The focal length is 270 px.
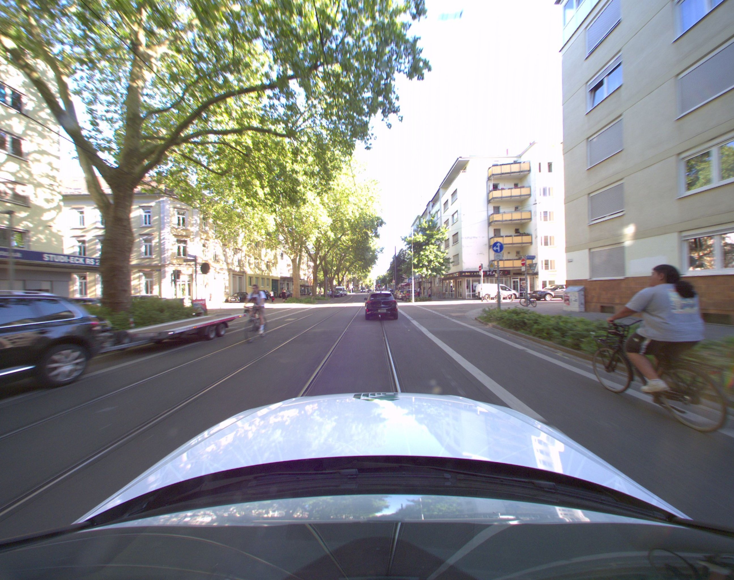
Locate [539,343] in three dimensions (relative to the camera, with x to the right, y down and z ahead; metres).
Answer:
(4.82, 1.58, 7.90)

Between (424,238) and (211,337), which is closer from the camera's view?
(211,337)

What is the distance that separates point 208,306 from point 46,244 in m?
14.3

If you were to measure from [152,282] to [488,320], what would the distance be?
115ft

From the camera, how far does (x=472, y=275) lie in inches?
1297

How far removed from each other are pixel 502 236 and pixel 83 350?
34.8 metres

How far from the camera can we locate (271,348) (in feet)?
24.4

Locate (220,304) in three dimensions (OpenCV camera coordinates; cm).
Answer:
(-1880, 203, 3402)

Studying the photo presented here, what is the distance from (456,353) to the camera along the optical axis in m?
6.63

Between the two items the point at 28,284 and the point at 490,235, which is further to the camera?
the point at 490,235

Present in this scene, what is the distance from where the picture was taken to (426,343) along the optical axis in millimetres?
7972

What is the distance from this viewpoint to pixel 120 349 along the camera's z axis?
22.8 ft

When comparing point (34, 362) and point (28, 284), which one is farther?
point (28, 284)

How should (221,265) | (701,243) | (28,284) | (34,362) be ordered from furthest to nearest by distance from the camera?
1. (221,265)
2. (28,284)
3. (701,243)
4. (34,362)

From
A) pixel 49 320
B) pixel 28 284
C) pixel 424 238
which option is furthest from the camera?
pixel 424 238

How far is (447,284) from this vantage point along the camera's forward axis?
40425 millimetres

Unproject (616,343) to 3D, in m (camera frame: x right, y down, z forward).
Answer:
(3.55, 0.79, 3.98)

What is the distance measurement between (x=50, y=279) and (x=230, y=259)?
75.1ft

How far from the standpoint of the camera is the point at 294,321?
1413 cm

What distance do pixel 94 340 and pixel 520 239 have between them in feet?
116

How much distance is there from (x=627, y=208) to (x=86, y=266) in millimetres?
33163

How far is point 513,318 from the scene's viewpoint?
394 inches

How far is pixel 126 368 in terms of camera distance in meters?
5.93
